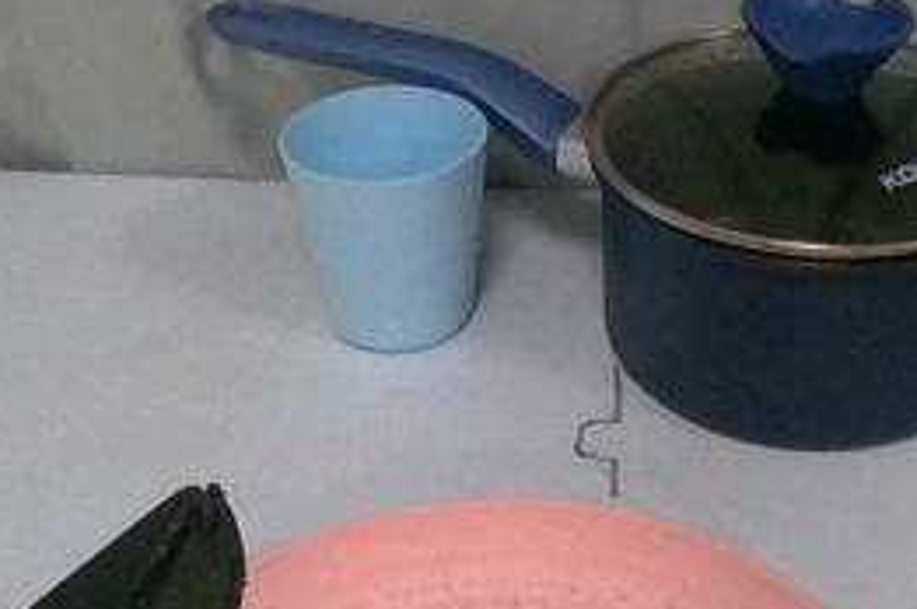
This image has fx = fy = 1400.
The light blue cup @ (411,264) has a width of 7 centimetres.
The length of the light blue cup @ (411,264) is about 10 centimetres.
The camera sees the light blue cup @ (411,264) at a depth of 52 centimetres.
